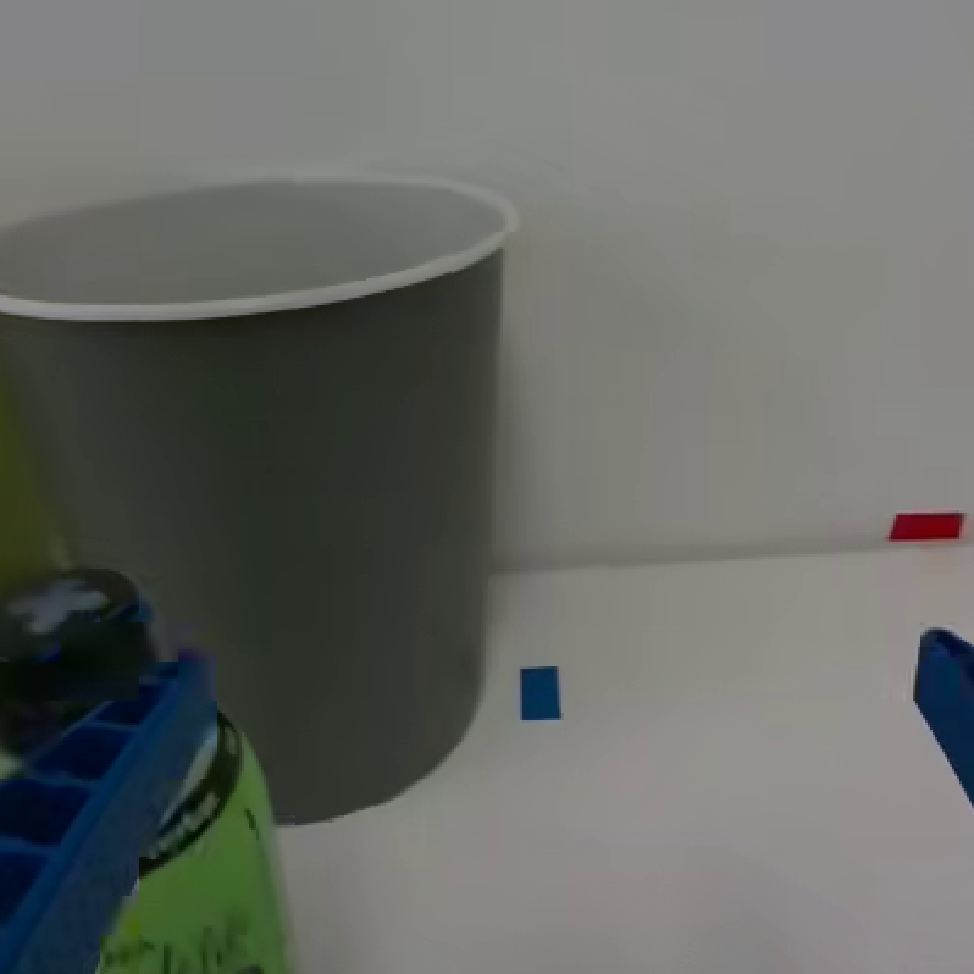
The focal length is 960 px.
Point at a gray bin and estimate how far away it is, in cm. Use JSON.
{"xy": [299, 440], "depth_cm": 31.5}
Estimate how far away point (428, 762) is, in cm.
41.7
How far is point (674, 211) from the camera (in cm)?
47.7
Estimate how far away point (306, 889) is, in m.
0.37
